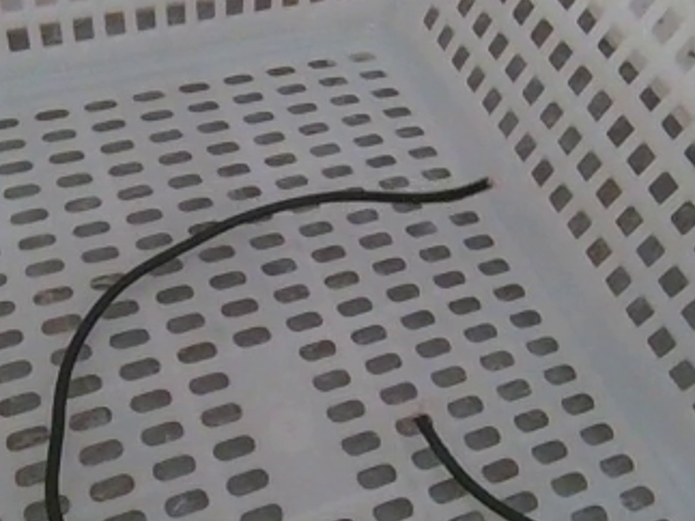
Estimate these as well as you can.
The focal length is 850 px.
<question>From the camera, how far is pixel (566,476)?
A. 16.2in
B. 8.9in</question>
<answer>B</answer>
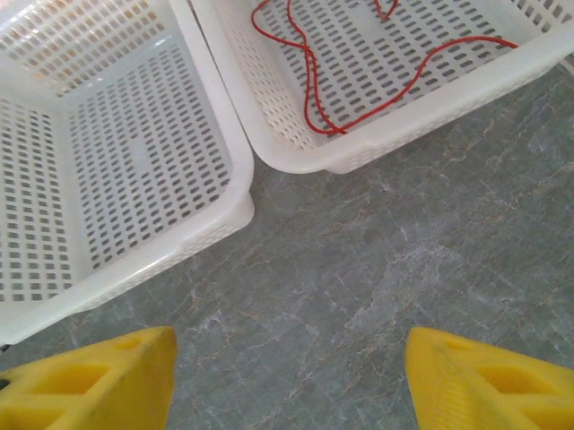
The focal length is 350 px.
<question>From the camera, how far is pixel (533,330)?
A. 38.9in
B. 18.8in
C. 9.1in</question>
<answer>C</answer>
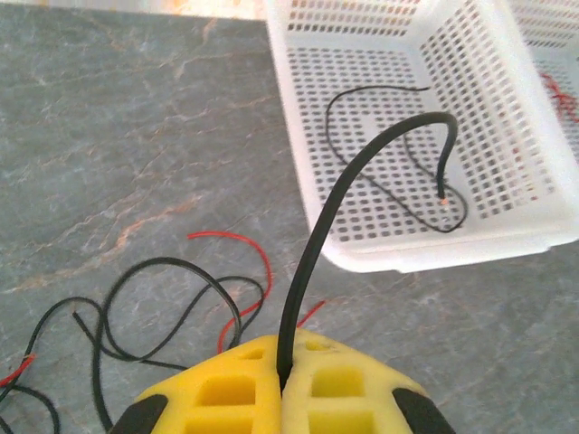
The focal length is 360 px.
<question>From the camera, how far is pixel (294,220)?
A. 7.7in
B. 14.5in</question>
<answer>B</answer>
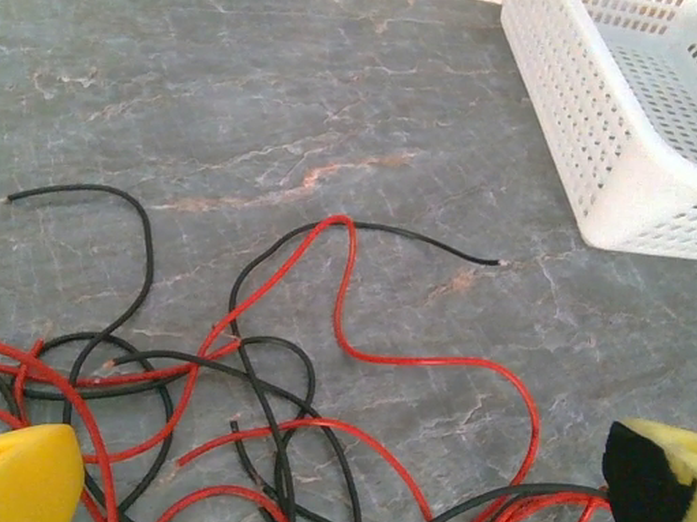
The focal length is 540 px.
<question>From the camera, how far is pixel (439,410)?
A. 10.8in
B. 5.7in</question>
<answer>A</answer>
